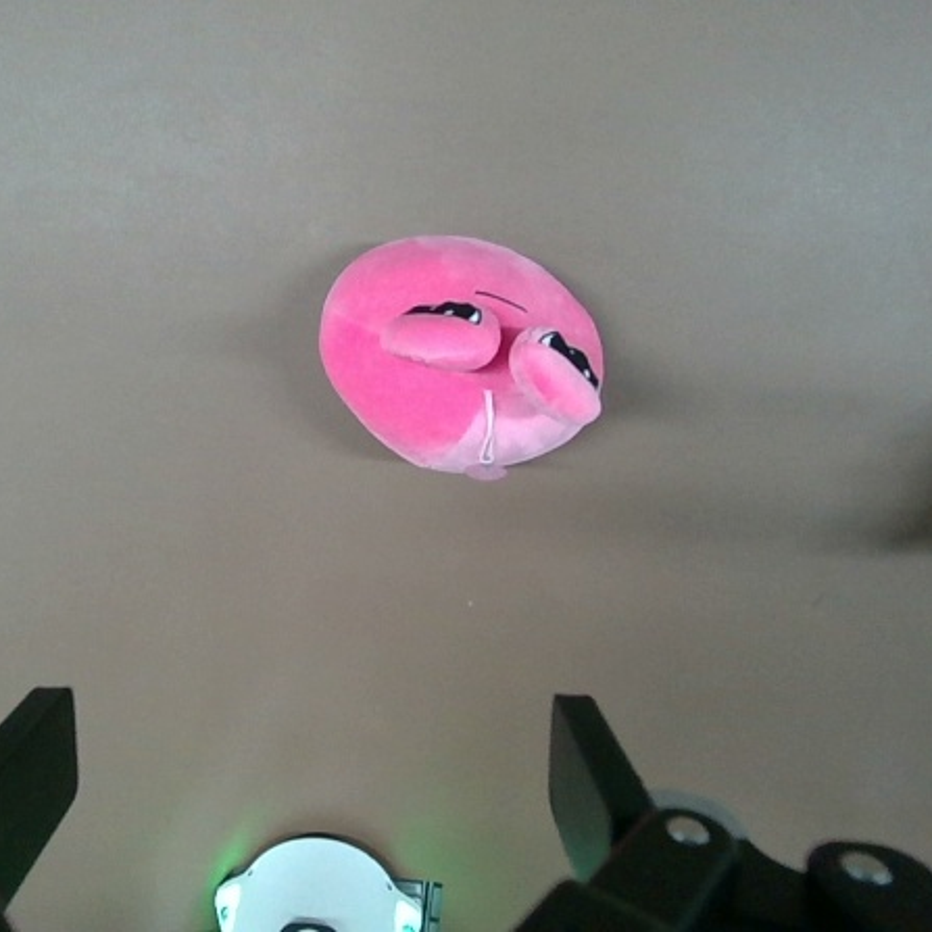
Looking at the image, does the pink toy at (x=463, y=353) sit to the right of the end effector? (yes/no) Yes
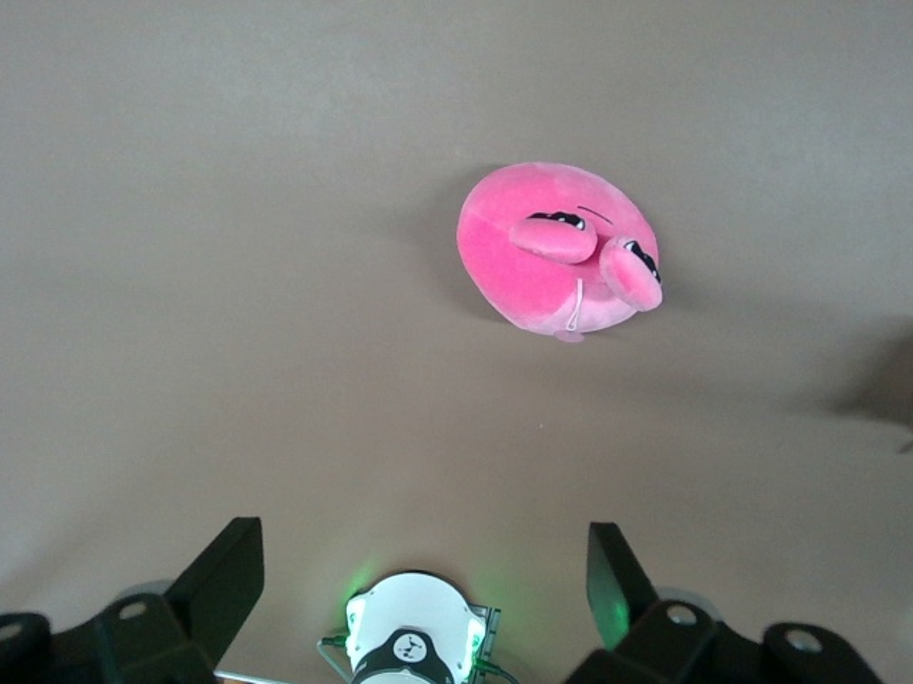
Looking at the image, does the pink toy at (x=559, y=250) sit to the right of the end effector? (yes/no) Yes
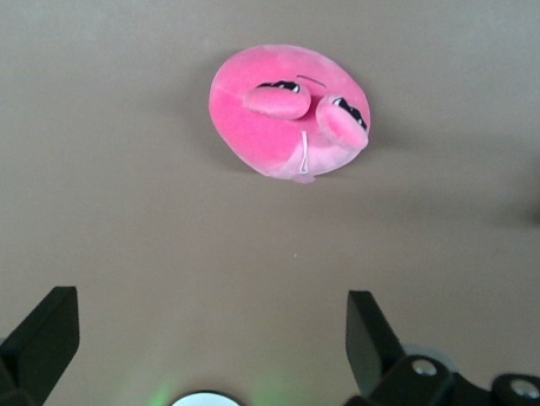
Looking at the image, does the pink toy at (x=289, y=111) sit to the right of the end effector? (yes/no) Yes
